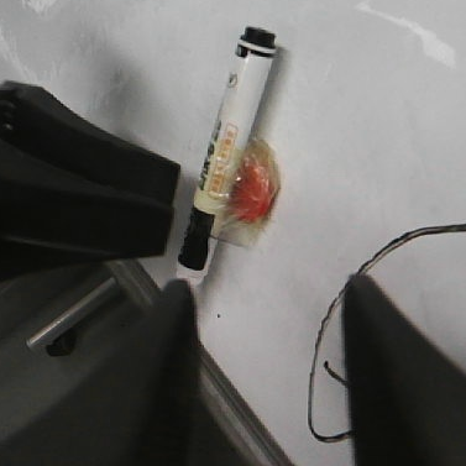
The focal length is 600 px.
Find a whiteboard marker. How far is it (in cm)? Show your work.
Location: (256, 51)
Opposite edges: (208, 150), (239, 160)
Size in pixels = √((239 - 208)² + (160 - 150)²) = 33 px
True size ≈ 1.4 cm
Depth = focal length × true size / size in pixels = 600 × 1.4 / 33 = 25.5 cm
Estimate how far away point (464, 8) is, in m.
0.205
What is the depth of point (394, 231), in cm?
22.6
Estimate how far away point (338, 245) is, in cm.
24.6
